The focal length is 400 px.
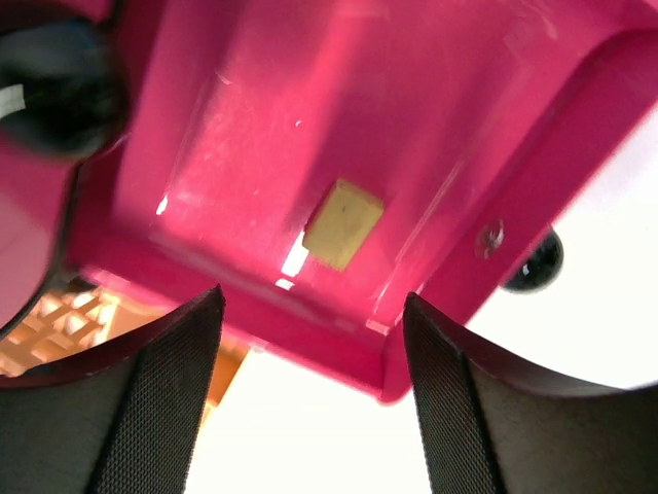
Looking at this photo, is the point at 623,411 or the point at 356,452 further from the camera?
the point at 356,452

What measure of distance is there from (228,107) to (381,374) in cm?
13.5

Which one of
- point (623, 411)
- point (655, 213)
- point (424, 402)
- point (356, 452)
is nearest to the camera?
point (623, 411)

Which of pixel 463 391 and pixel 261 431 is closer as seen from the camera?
pixel 463 391

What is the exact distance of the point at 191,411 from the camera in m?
0.125

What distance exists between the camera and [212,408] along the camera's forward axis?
0.263 m

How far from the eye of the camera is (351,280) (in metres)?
0.188

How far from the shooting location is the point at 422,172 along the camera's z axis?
16.7 centimetres

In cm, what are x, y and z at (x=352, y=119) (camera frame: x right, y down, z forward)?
(1.0, -5.2, 16.0)

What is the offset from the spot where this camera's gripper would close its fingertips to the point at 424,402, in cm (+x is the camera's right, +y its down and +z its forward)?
(3.6, 3.1, -2.3)

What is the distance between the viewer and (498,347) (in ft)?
0.301

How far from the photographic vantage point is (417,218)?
0.175 m

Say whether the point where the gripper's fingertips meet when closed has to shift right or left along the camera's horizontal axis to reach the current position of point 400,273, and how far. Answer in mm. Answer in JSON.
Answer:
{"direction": "right", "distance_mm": 39}

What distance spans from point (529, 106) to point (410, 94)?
1.79 inches

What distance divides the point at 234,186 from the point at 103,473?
12.2 centimetres

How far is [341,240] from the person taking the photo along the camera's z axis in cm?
17.1

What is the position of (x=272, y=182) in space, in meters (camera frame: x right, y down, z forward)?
(-0.024, -0.029, 0.174)

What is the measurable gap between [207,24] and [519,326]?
22.2cm

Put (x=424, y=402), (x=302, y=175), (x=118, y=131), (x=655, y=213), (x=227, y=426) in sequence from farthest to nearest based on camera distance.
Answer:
(x=227, y=426)
(x=655, y=213)
(x=302, y=175)
(x=424, y=402)
(x=118, y=131)

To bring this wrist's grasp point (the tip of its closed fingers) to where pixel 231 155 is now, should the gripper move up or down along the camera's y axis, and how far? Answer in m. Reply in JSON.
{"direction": "up", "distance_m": 0.057}

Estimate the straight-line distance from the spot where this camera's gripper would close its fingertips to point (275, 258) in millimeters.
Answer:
45

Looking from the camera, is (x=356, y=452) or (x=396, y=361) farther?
(x=356, y=452)

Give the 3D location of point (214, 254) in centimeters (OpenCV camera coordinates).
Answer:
(-5.4, 0.2, 19.1)

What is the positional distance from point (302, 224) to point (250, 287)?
40 millimetres

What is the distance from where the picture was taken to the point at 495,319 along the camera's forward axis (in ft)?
0.778

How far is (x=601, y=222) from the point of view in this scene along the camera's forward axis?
0.205 metres

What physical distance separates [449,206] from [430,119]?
0.122 ft
